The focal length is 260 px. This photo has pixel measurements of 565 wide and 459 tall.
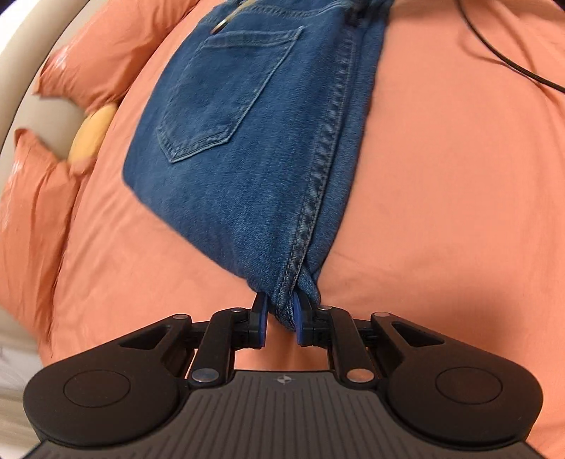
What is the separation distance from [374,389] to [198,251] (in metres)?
0.184

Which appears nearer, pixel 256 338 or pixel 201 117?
pixel 256 338

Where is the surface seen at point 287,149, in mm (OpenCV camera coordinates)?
(1, -56, 158)

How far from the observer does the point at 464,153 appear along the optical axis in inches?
4.61

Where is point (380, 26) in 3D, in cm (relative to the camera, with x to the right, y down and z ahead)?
(8.1, -18.1, 15.8)

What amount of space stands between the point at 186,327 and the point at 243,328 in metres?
0.023

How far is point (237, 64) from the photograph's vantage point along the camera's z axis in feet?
0.678

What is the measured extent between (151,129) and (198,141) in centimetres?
10.6

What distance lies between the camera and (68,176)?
0.557 meters

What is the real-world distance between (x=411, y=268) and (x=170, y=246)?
210mm

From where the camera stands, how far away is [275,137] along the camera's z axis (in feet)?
0.540

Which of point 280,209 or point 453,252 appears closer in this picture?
point 453,252

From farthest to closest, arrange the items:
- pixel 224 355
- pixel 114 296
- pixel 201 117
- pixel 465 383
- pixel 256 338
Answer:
pixel 114 296
pixel 201 117
pixel 256 338
pixel 224 355
pixel 465 383

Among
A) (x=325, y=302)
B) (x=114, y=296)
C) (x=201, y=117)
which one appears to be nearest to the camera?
(x=325, y=302)

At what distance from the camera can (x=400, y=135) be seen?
0.140 m

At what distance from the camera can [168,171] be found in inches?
8.67

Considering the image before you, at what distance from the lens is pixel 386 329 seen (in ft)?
0.275

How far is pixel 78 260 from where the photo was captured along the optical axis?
1.451 ft

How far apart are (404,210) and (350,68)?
112mm

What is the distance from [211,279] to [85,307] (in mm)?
367

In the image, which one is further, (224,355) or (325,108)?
(325,108)

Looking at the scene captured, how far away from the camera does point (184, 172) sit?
0.206 metres

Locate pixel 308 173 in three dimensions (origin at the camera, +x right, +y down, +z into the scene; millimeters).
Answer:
(14, -39, 155)
